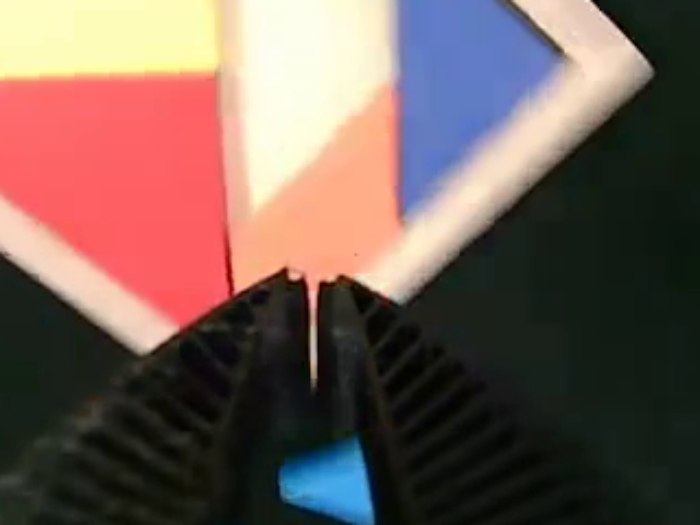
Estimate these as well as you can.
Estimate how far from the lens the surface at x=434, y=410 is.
106 mm.

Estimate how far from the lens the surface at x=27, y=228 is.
219 mm.

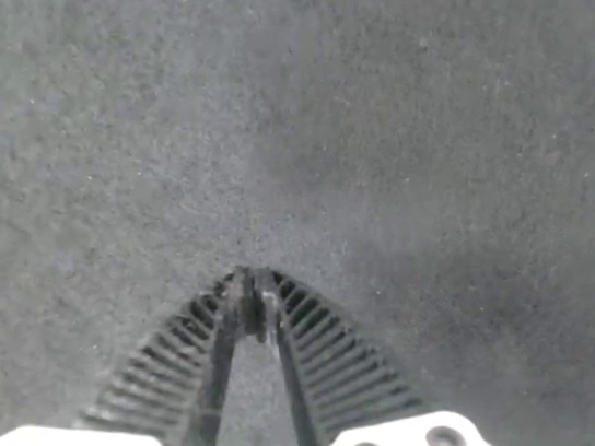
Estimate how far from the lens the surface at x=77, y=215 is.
154 mm.

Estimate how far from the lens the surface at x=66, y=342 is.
162 mm.

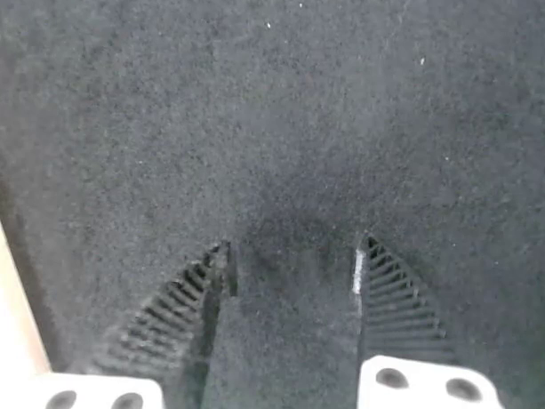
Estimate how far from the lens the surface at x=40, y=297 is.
134 mm.

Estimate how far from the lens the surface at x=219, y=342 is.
137 mm.

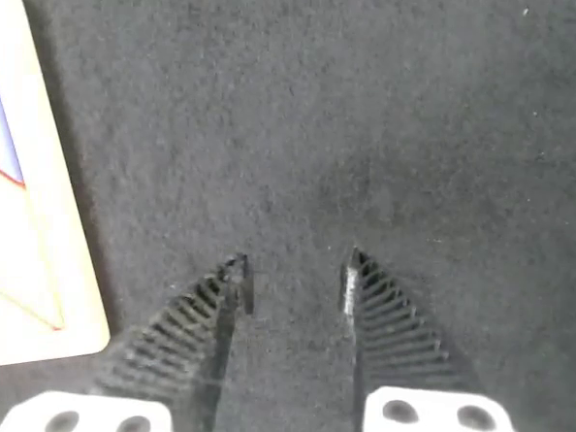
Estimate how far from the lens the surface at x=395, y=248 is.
152 mm.

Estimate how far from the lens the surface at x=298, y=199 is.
149 mm.

